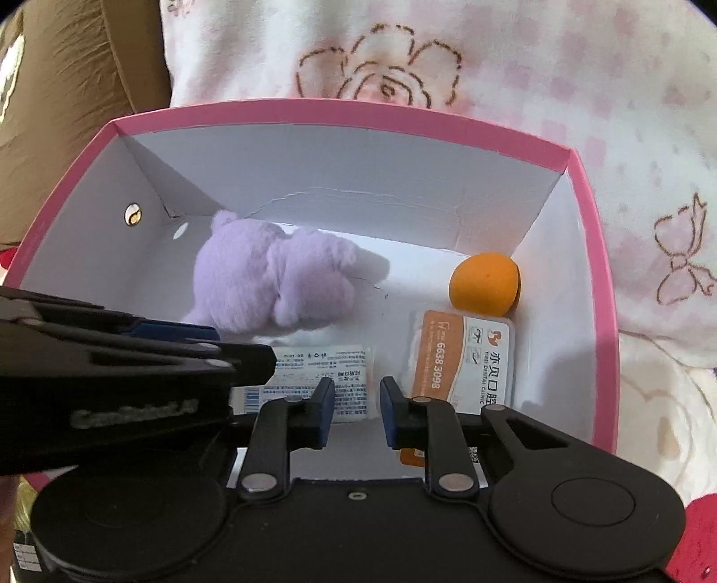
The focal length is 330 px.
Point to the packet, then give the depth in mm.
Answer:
(327, 363), 173 mm

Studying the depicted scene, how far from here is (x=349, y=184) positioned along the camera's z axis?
0.605ft

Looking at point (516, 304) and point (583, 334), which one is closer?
point (583, 334)

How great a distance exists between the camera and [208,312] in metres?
0.18

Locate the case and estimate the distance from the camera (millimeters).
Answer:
(462, 359), 160 millimeters

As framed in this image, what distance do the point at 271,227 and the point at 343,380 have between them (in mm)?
102

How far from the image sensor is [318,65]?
0.488 ft

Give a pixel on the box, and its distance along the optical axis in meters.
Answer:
(359, 108), 0.136 meters

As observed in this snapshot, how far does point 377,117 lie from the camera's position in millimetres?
138

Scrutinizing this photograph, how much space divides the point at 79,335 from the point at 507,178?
0.19m

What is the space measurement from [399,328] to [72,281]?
22.2 centimetres

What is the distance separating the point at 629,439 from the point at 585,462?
177 mm

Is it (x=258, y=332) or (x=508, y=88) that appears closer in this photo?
(x=508, y=88)

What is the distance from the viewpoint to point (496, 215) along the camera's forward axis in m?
0.18

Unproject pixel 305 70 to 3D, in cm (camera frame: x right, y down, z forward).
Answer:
(-2.9, -13.5, 15.1)

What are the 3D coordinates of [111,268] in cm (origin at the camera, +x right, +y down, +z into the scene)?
(-18.4, -3.1, 19.8)

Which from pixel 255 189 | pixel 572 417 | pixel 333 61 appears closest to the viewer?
pixel 572 417

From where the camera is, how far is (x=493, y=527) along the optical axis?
44 mm

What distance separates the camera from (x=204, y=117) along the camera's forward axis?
5.96 inches

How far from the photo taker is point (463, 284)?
185mm
